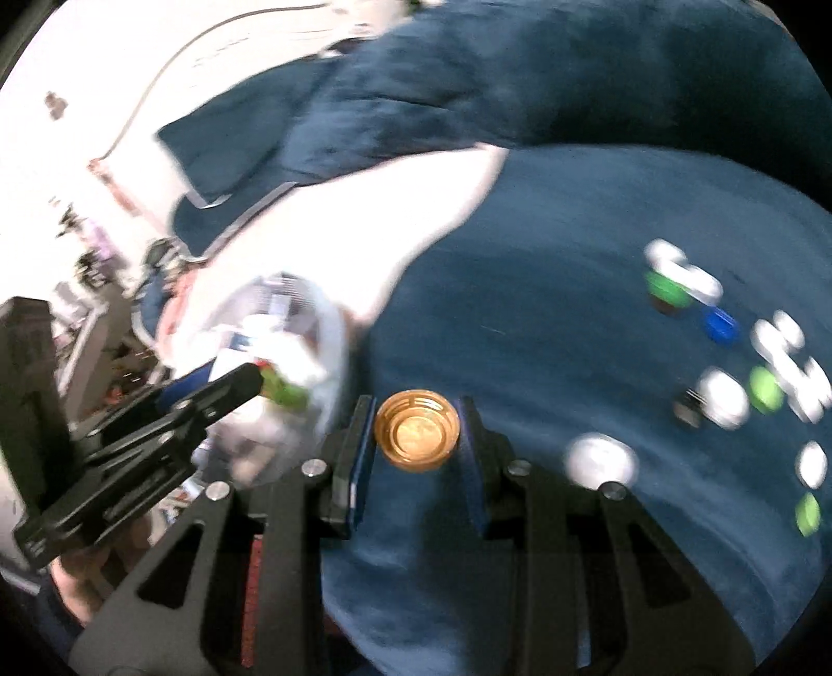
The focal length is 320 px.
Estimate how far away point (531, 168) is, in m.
0.357
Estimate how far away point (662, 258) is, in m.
0.196
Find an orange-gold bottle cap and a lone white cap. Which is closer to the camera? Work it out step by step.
Orange-gold bottle cap: pixel (416, 432), depth ≈ 11.3 cm
Lone white cap: pixel (602, 459), depth ≈ 16.3 cm
Depths: 11.3 < 16.3
Closer: orange-gold bottle cap
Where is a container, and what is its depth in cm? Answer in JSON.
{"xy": [333, 332], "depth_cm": 22.9}
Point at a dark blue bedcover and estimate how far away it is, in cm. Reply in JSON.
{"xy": [545, 338], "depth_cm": 22.6}
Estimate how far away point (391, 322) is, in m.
0.299
